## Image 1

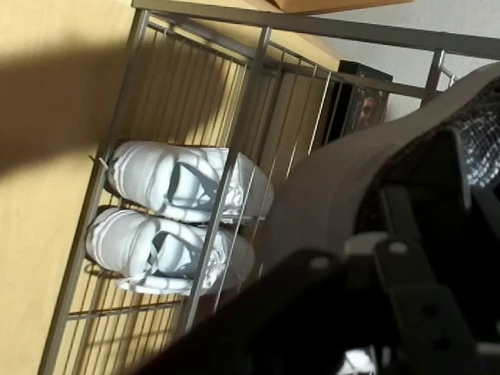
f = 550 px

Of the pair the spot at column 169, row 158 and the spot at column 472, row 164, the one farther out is the spot at column 169, row 158.
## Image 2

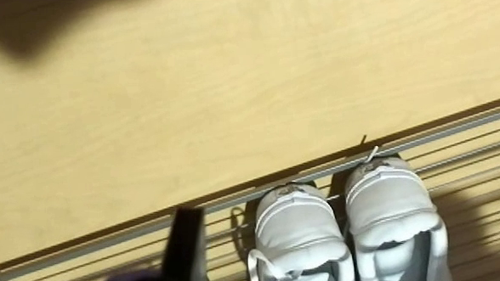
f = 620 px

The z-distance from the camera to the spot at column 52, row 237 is 638 mm.
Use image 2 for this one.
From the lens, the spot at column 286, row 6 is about 530 mm away.
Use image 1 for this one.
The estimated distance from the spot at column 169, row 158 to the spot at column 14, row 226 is 190 mm.
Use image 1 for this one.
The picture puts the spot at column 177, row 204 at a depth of 707 mm.
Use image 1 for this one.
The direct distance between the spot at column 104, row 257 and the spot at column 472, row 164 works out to 606 mm.
